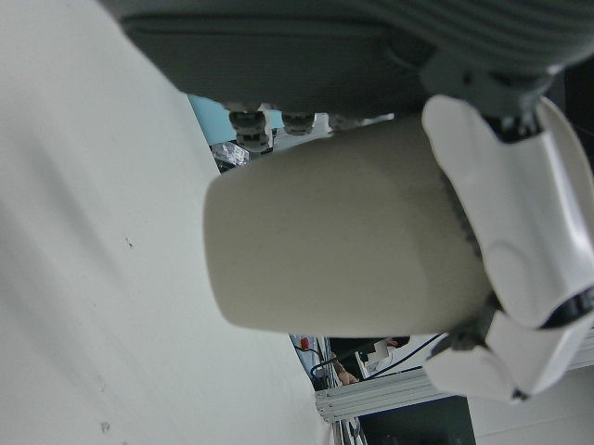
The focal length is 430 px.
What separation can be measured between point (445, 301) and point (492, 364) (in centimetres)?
1.8

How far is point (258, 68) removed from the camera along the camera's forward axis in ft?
0.276

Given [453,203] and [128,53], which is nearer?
[453,203]

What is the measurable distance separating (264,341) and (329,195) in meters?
0.554

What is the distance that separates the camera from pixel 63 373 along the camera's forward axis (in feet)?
0.804

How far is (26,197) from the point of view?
25.4 centimetres

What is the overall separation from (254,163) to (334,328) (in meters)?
0.056

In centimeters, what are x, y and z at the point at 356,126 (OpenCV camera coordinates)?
(1.8, -2.9, 13.4)

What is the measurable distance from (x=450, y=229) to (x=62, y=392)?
0.238 m

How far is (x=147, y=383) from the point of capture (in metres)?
0.322

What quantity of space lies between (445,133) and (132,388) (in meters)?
0.298

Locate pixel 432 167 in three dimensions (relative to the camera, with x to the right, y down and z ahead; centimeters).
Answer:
(3.3, -1.3, 10.5)

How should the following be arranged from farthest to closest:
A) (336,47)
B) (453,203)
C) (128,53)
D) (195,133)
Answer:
(195,133) > (128,53) > (453,203) > (336,47)

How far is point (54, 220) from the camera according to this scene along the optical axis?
0.272 m

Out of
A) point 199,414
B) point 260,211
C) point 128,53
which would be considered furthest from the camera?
point 128,53

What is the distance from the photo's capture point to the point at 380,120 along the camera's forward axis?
0.123 meters

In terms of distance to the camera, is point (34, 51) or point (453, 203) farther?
point (34, 51)

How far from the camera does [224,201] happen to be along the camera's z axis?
0.421 feet

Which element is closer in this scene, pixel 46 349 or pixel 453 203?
pixel 453 203

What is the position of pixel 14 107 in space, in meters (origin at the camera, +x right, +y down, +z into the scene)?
(-0.176, -0.070, 0.265)

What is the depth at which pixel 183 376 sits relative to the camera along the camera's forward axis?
37.7 centimetres

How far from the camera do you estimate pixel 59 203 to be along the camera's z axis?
0.282 metres

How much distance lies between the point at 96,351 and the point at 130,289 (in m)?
0.065
